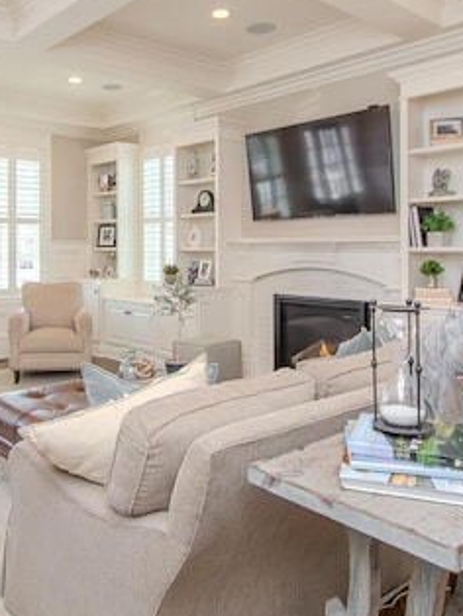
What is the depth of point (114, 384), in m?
2.205
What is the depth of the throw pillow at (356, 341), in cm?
259.2
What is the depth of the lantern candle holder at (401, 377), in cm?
156.5
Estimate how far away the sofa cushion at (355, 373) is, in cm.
202.1
